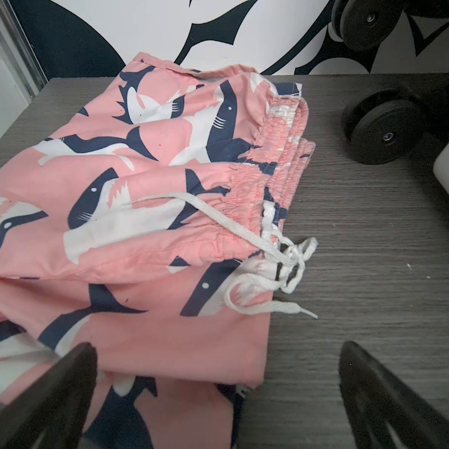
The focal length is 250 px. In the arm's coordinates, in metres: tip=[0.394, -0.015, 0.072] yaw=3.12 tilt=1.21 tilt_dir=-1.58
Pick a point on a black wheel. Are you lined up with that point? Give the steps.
Black wheel: pixel (390, 128)
Spot straight below the gripper: (211, 382)
Offset right in the picture ~ 0.155 m
Offset up in the picture ~ 0.171 m
Picture right, in the arm's axes = (cos(yaw), sin(yaw)) = (cos(3.12), sin(3.12)) = (-1.000, 0.022)
Picture up, in the arm's axes = (-sin(yaw), cos(yaw)) = (-0.022, -1.000)
Move = offset right * picture right + offset up * picture up = 0.155 * (-1.000, 0.022) + 0.171 * (-0.022, -1.000) = (-0.159, -0.168) m
New position = tip + move = (0.394, -0.015) + (-0.159, -0.168) = (0.235, -0.183) m
Distance to move = sqrt((-0.159)**2 + (-0.168)**2) = 0.231 m
Lined up (within 0.02 m)? 0.231 >= 0.02, so no
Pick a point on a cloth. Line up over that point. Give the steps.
Cloth: pixel (59, 262)
Spot straight below the gripper: (211, 382)
Offset right in the picture ~ -0.090 m
Offset up in the picture ~ 0.056 m
Picture right, in the arm's axes = (cos(yaw), sin(yaw)) = (cos(3.12), sin(3.12)) = (-1.000, 0.022)
Picture up, in the arm's axes = (-sin(yaw), cos(yaw)) = (-0.022, -1.000)
Move = offset right * picture right + offset up * picture up = -0.090 * (-1.000, 0.022) + 0.056 * (-0.022, -1.000) = (0.089, -0.058) m
New position = tip + move = (0.394, -0.015) + (0.089, -0.058) = (0.483, -0.073) m
Distance to move = sqrt(0.089**2 + (-0.058)**2) = 0.106 m
Already lined up (within 0.02 m)? 0.106 >= 0.02, so no
